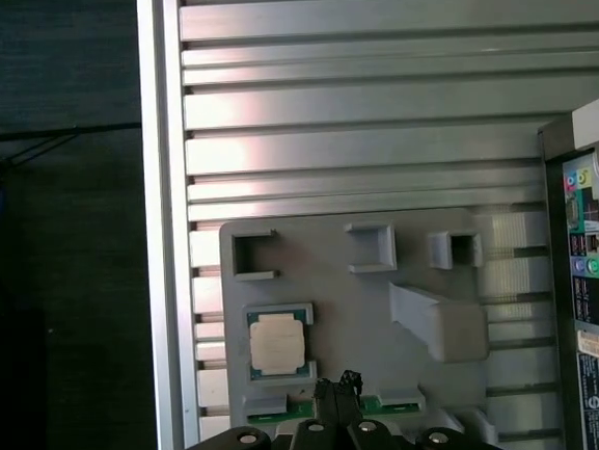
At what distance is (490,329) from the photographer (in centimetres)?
35.1

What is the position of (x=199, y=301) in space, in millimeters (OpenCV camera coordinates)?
(-86, 66, 356)

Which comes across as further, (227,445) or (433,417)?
(433,417)

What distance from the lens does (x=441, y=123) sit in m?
0.362

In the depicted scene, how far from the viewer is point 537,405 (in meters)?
0.346

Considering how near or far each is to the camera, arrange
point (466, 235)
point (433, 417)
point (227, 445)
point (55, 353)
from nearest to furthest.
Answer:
1. point (227, 445)
2. point (466, 235)
3. point (433, 417)
4. point (55, 353)

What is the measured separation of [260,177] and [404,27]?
0.606 ft

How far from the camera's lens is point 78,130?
109.7 cm

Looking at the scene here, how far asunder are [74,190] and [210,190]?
1031 millimetres

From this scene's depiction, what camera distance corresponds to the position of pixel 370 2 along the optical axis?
14.41 inches

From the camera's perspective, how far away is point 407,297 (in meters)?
0.299

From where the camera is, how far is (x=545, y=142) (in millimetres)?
337

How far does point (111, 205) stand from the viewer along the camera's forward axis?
1204 mm

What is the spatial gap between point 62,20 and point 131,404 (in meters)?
1.147

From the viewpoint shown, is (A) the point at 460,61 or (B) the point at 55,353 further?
(B) the point at 55,353

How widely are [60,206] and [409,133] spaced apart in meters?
1.162

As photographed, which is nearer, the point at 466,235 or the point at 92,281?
the point at 466,235

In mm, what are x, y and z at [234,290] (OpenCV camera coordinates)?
(-55, 55, 349)

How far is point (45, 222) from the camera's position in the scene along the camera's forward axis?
3.964 ft

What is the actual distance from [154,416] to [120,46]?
1080 millimetres

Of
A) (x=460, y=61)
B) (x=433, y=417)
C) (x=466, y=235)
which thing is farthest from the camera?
(x=460, y=61)

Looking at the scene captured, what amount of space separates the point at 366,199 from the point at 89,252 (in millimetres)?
1076

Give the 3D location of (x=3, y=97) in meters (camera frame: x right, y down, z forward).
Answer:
(-0.879, -0.379, 1.241)
